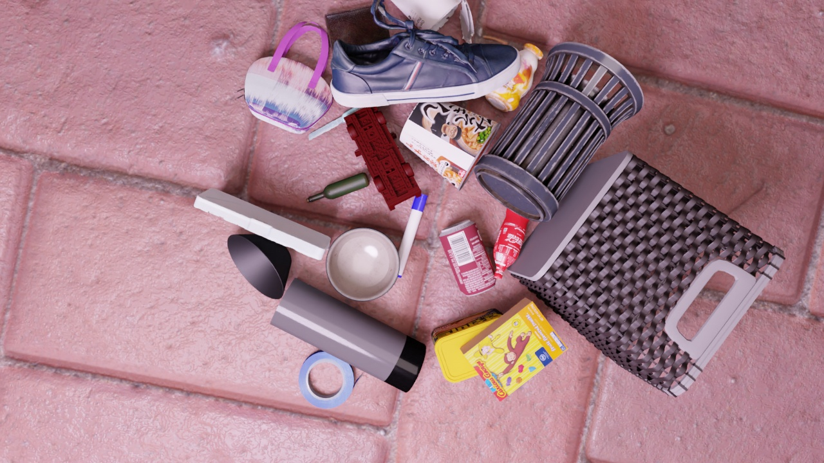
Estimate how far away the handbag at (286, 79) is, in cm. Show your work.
Edge pixels: (297, 23), (297, 134)
Real span across the line of sight ≈ 17.6 cm
Apparent span = 134 - 23 = 111 px
Focal length ≈ 590 px
Distance from the camera = focal length * real span / apparent span = 590 * 17.6 / 111 = 93.5 cm
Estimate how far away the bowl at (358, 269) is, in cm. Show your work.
Edge pixels: (325, 263), (399, 263)
Real span across the line of sight ≈ 11.8 cm
Apparent span = 399 - 325 = 74 px
Distance from the camera = focal length * real span / apparent span = 590 * 11.8 / 74 = 94.1 cm
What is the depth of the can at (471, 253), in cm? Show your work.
Edge pixels: (455, 224), (482, 292)
Real span across the line of sight ≈ 11.8 cm
Apparent span = sqrt((482 - 455)^2 + (292 - 224)^2) = 73 px
Distance from the camera = focal length * real span / apparent span = 590 * 11.8 / 73 = 95.4 cm
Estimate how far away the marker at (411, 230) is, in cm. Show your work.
Edge pixels: (422, 193), (398, 277)
Real span across the line of sight ≈ 14.4 cm
Apparent span = sqrt((422 - 398)^2 + (277 - 193)^2) = 87 px
Distance from the camera = focal length * real span / apparent span = 590 * 14.4 / 87 = 97.7 cm
